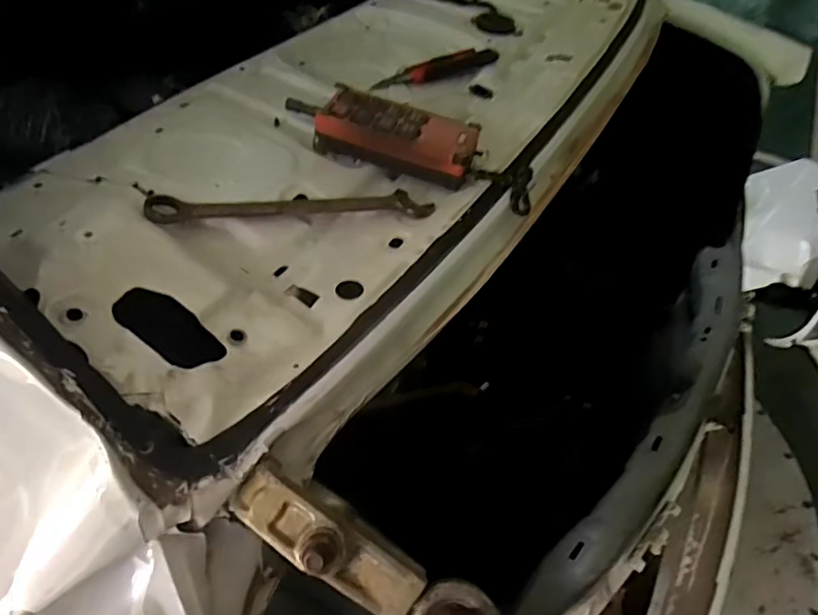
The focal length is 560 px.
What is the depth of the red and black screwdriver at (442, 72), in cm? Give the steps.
Edge pixels: (370, 88), (498, 53)
Physical span across the line of sight ≈ 18.0 cm
Apparent span = √((498 − 370)² + (88 − 53)²) = 133 px
Depth = focal length × physical span ÷ apparent span = 560 × 18.0 ÷ 133 = 75.8 cm
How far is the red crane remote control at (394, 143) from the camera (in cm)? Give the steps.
Edge pixels: (285, 102), (472, 160)
Physical span across the line of sight ≈ 20.8 cm
Apparent span = √((472 − 285)² + (160 − 102)²) = 196 px
Depth = focal length × physical span ÷ apparent span = 560 × 20.8 ÷ 196 = 59.4 cm
